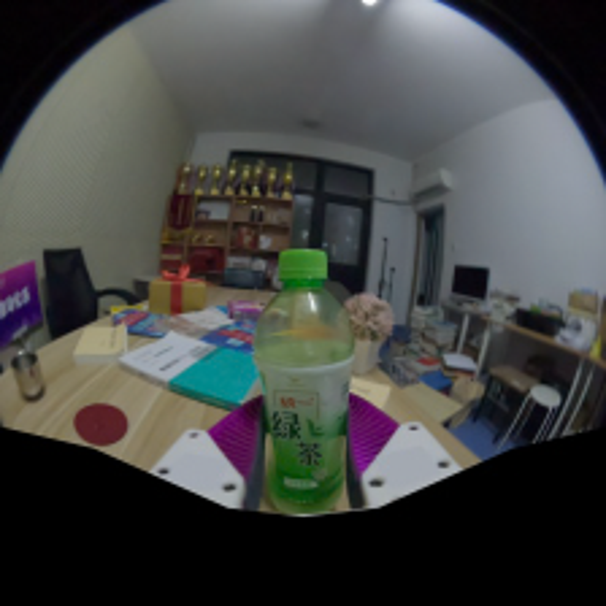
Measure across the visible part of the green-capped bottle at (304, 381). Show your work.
Physical span ~ 4.2 cm
Endpoints: (261, 381), (350, 381)
Span in the image = 350 - 261 = 89 px
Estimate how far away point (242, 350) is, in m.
0.462
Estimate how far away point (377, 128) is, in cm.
251.6
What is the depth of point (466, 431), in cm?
114.2
